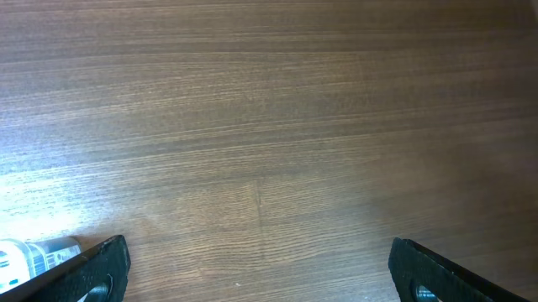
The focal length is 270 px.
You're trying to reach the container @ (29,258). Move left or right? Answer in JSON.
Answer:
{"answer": "left"}
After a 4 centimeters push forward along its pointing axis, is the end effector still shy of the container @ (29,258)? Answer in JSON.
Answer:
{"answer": true}
